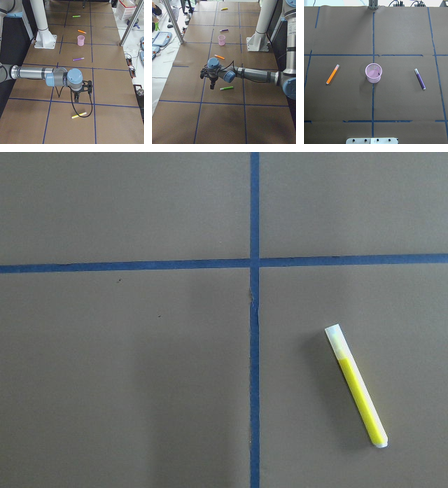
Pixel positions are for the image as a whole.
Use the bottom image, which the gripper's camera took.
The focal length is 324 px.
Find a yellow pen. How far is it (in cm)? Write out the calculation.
Location: (356, 387)
Edges: (330, 326), (383, 447)
Span in the image = √((383 − 330)² + (447 − 326)²) = 132 px
Actual span ≈ 13.4 cm
Depth = focal length × actual span / span in the image = 324 × 13.4 / 132 = 32.9 cm
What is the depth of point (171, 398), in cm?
36.4
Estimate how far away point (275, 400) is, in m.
0.353
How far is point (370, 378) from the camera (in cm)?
34.5
